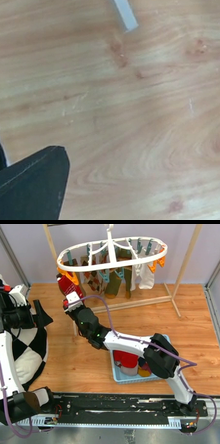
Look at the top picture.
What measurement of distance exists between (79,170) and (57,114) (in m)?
0.058

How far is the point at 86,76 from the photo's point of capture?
1.391 feet

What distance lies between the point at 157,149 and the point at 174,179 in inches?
1.46

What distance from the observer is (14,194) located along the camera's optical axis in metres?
0.111

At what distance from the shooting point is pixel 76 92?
16.61 inches

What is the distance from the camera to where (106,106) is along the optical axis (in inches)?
16.82

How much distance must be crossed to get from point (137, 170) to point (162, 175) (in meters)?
0.028

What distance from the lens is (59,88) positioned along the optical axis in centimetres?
41.9

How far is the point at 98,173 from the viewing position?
0.424m

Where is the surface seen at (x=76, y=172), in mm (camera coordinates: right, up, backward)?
(-30, -60, -420)

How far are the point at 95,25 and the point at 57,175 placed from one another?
301 millimetres

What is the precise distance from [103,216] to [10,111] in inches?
5.28

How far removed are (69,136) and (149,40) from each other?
126mm

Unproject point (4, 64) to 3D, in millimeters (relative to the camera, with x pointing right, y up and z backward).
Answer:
(-94, 42, -410)

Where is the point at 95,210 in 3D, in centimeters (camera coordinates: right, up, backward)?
(-1.3, -9.8, -42.2)

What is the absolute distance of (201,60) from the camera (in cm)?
44.8

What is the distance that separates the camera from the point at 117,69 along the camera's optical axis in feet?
1.412

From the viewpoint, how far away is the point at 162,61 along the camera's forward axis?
1.443 feet
